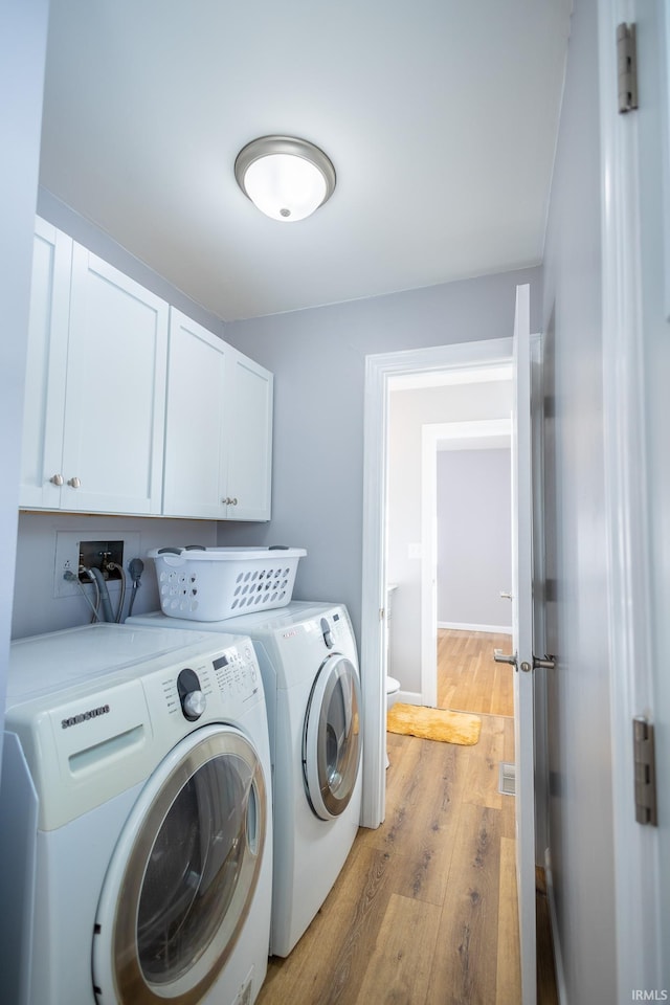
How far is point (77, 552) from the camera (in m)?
1.752
